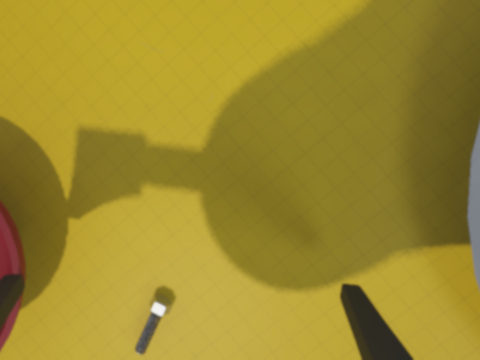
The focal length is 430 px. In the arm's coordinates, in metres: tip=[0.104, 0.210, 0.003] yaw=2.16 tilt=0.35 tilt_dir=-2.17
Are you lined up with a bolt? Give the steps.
Bolt: at (153, 321)
Where the gripper would land: (195, 260)
Offset right in the image ≈ -0.015 m
Offset up in the image ≈ -0.024 m
Image right, in the arm's axes = (cos(yaw), sin(yaw)) = (cos(2.16), sin(2.16)) = (-0.556, 0.831)
Image up, in the arm's axes = (-sin(yaw), cos(yaw)) = (-0.831, -0.556)
Move = offset right * image right + offset up * image up = -0.015 * (-0.556, 0.831) + (-0.024) * (-0.831, -0.556) = (0.028, 0.001) m
Goal = tip + move = (0.104, 0.210) + (0.028, 0.001) = (0.132, 0.211) m
Length of the move = sqrt(0.028^2 + 0.001^2) = 0.028 m
Lined up (within 0.02 m)? 0.028 >= 0.02, so no
